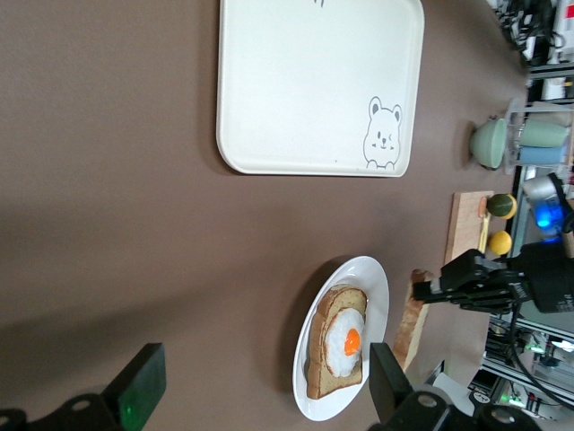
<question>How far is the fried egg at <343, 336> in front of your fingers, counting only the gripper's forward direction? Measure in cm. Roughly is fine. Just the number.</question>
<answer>27</answer>
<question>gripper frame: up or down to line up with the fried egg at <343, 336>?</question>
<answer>down</answer>
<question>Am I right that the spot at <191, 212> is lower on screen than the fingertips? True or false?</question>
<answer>False.</answer>
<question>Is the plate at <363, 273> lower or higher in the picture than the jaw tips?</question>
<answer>Higher.</answer>
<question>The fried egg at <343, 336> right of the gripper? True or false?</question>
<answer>True.</answer>
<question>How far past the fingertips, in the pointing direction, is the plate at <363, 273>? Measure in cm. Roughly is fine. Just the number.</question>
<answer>32</answer>
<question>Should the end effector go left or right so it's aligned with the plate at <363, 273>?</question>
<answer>right</answer>
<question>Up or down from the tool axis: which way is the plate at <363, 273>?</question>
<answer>down</answer>
